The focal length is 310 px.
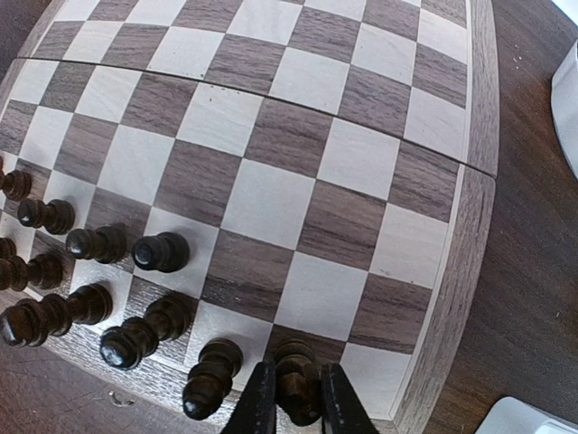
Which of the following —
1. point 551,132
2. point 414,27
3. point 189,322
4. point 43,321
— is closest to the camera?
point 43,321

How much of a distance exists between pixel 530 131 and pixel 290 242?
181 millimetres

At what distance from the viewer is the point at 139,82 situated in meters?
0.122

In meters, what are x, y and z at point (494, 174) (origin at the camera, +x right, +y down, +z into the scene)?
(0.098, -0.020, 0.126)

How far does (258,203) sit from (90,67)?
0.116 meters

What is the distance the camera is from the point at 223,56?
12.5cm

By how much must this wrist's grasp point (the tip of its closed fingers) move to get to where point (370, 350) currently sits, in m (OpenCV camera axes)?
(0.030, 0.001, 0.023)

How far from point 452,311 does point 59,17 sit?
27.3 cm

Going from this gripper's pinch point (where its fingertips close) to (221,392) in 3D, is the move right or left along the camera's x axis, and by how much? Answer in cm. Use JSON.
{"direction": "left", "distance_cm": 2.3}

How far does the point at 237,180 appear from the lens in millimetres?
119

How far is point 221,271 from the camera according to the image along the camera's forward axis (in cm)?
11.5

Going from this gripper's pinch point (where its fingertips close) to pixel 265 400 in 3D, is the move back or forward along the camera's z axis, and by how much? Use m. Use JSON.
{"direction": "back", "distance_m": 0.022}

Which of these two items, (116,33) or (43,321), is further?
(116,33)

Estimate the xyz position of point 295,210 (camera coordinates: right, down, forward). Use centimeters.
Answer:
(0.1, -0.2, 11.9)

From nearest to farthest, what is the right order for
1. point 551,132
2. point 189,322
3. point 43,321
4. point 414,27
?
point 43,321 < point 189,322 < point 414,27 < point 551,132

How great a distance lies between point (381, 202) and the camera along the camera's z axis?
121 millimetres

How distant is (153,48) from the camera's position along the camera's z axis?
0.124m

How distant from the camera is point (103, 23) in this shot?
125 millimetres

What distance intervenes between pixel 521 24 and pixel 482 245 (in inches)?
8.28

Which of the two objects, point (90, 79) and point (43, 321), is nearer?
point (43, 321)

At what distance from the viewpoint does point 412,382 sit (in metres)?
0.114

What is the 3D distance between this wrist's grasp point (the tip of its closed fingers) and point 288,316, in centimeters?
2.8

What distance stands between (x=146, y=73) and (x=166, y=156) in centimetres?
4.5

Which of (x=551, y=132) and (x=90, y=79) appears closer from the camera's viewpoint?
(x=90, y=79)

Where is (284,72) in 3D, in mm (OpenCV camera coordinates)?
(-4, -63, 126)

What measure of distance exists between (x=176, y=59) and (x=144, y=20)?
0.038 metres

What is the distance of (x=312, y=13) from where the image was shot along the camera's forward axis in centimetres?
13.1
